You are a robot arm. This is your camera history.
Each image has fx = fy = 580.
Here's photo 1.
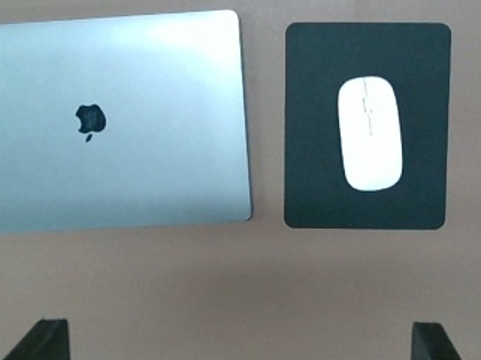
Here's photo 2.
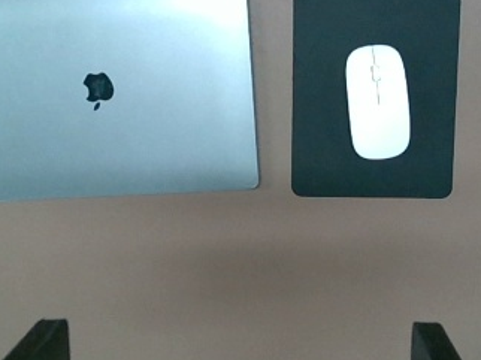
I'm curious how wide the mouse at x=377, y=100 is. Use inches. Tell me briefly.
roughly 2.3 in
